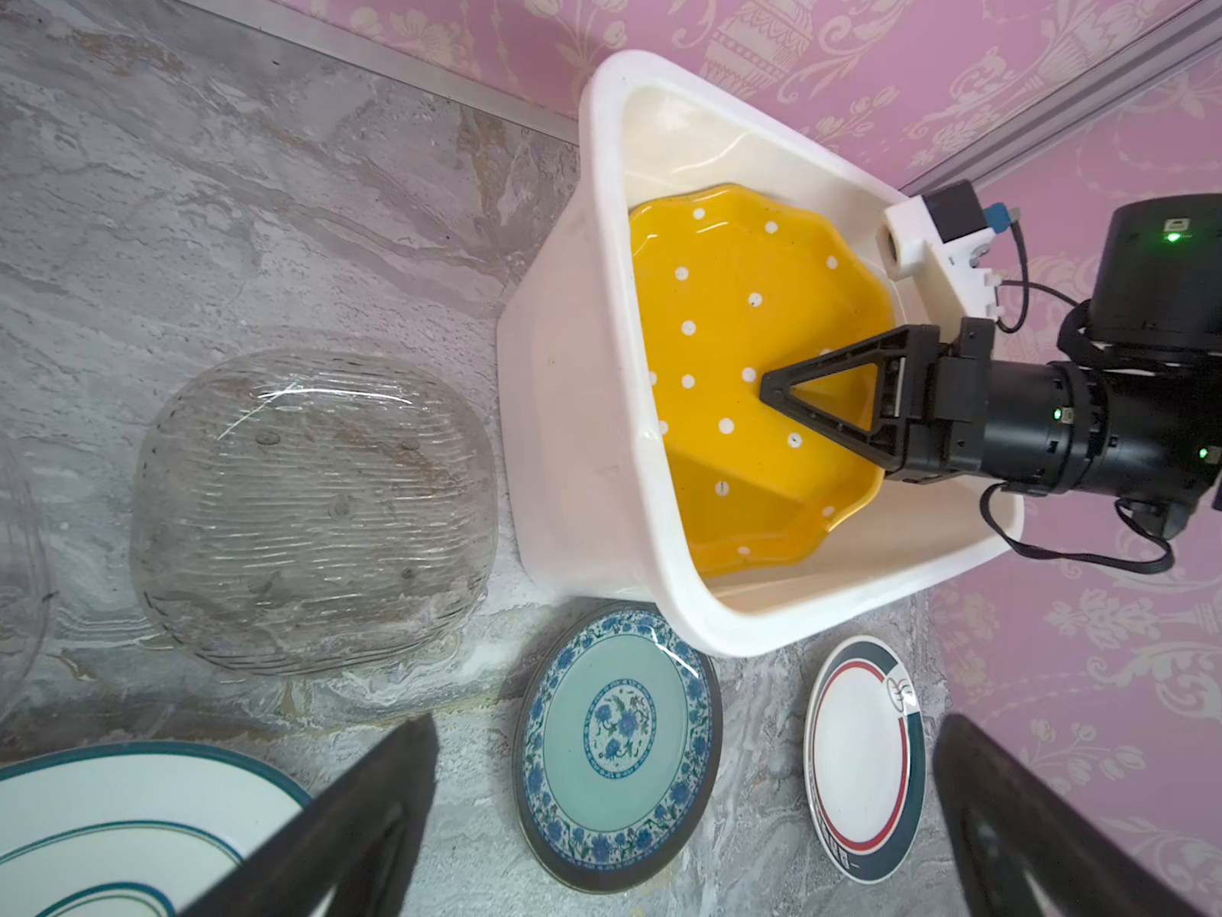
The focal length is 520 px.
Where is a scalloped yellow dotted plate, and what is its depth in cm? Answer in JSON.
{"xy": [759, 294], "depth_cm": 28.9}
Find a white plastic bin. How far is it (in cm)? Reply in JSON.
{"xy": [667, 135], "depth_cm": 25.3}
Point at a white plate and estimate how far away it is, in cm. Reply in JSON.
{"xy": [112, 829], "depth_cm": 19.5}
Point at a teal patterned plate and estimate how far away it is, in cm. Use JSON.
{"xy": [616, 759], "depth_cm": 32.7}
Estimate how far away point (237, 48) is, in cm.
27.9
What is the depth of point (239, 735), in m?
0.226
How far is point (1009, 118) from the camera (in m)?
0.545
